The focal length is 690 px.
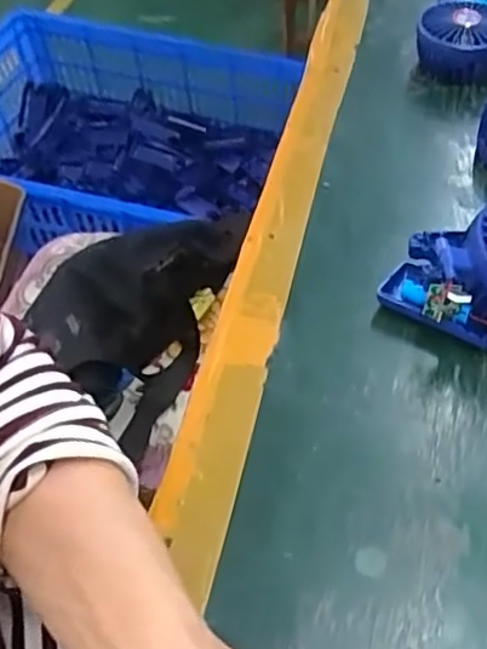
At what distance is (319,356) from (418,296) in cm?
7.9

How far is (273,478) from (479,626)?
13.5 cm

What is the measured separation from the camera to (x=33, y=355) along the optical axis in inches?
15.29

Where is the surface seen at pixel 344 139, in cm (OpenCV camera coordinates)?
(8.9, -15.5, 58.1)

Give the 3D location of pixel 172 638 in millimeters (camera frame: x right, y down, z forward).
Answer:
(-24, 116, 260)

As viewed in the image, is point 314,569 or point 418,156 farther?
point 418,156

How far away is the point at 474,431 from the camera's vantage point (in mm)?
394

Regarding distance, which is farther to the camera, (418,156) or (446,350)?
(418,156)

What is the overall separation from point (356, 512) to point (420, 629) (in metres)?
0.07

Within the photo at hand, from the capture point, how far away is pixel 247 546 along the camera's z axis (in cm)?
36.6

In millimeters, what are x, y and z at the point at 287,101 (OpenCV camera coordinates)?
(96, -425, 1337)

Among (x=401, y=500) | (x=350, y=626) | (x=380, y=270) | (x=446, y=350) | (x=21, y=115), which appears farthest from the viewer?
(x=21, y=115)

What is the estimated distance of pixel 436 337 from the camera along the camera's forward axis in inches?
17.46

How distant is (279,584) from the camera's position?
1.148ft

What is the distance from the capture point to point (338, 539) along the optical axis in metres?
0.36

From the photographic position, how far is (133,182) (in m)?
1.33

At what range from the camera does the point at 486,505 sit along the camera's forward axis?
359 mm

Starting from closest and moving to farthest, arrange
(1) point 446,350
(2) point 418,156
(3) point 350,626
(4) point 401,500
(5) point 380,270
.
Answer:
(3) point 350,626 → (4) point 401,500 → (1) point 446,350 → (5) point 380,270 → (2) point 418,156

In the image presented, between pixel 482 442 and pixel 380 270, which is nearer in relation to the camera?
pixel 482 442

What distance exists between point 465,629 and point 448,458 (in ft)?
0.31

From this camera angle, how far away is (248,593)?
0.35 metres

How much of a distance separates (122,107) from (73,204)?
1.768ft

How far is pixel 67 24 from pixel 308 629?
1.38m
